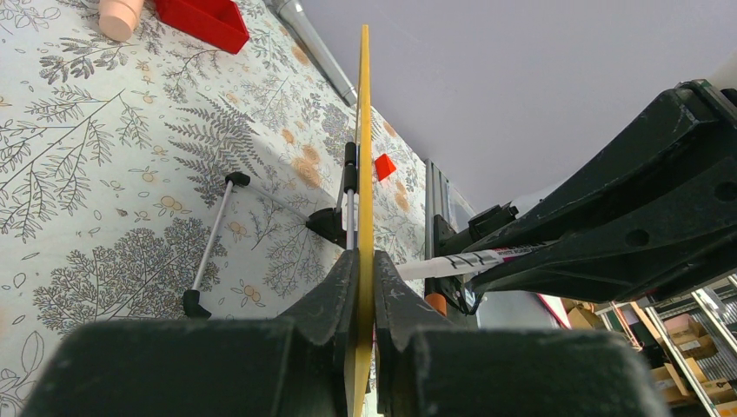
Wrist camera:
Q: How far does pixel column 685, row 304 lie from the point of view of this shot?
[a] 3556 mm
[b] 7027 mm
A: a
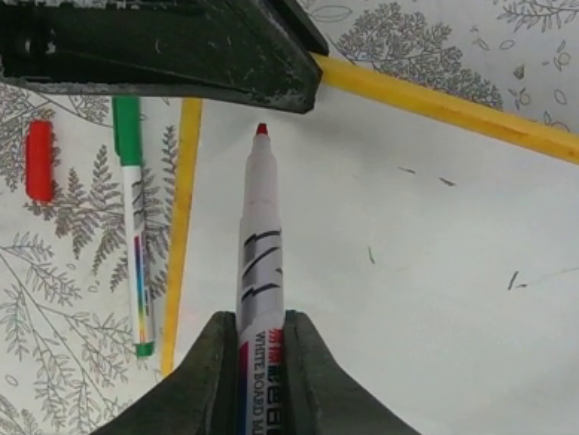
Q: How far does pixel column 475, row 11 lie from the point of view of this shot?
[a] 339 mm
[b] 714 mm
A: a
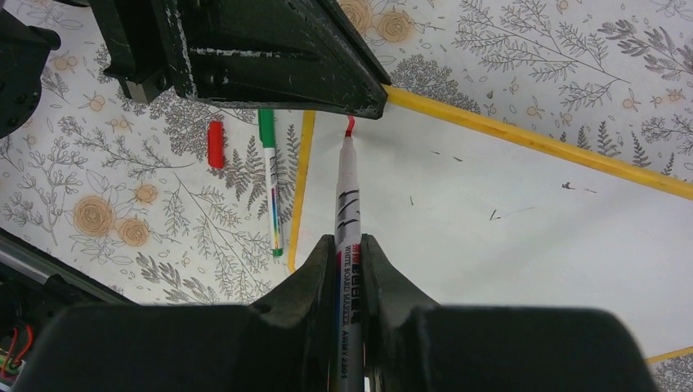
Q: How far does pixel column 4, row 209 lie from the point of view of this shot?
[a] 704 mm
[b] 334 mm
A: b
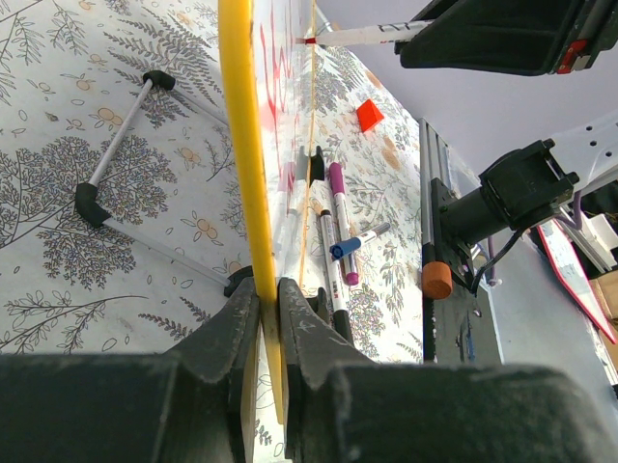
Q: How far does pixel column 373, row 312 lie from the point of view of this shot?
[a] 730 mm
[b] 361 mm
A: b
